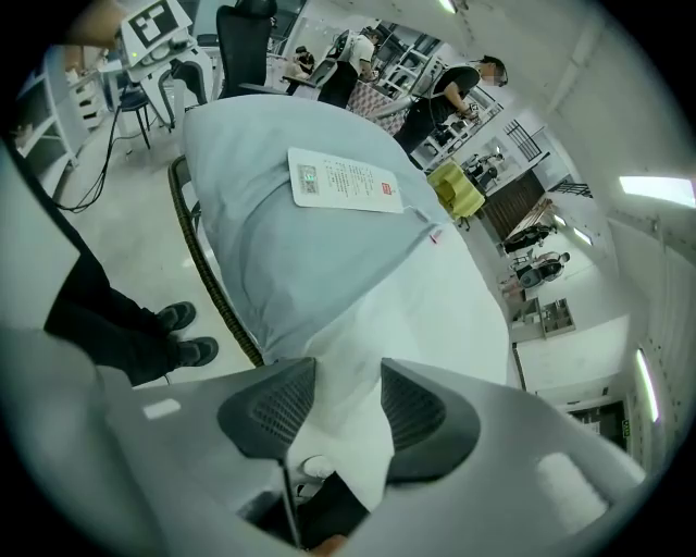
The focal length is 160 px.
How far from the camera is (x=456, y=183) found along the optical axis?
4.649 ft

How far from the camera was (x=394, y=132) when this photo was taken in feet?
6.217

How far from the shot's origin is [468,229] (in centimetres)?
279.6

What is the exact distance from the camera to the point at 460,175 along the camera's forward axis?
1.354 m

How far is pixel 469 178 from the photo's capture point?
1.391m

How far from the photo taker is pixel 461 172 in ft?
4.377

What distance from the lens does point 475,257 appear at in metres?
2.516
